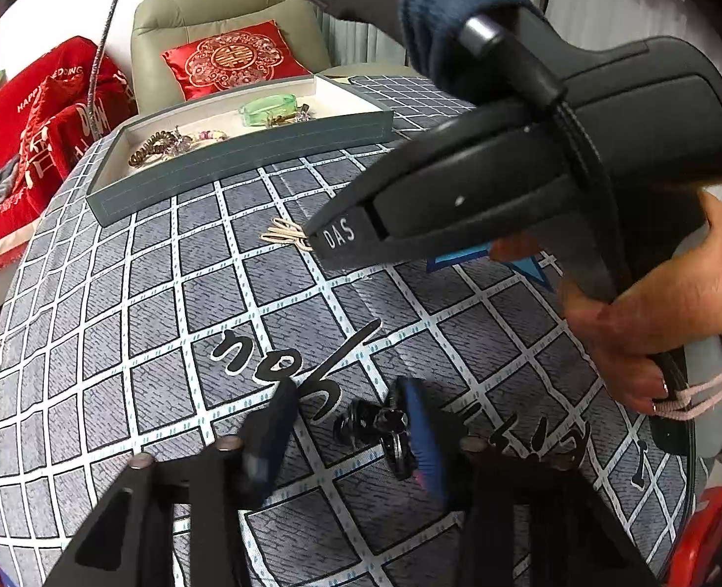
How much farther from the viewer is the spot at <374, 315> than the spot at <141, 490>? Report lengths in m.
Just about 0.105 m.
Depth of the black hair clip near <378, 427> from the viewer? Report lengths in m.
Somewhere near 0.104 m.
Which one is more distant from the lens: the spot at <526, 476> or the spot at <220, 200>?
The spot at <220, 200>, I'd say.
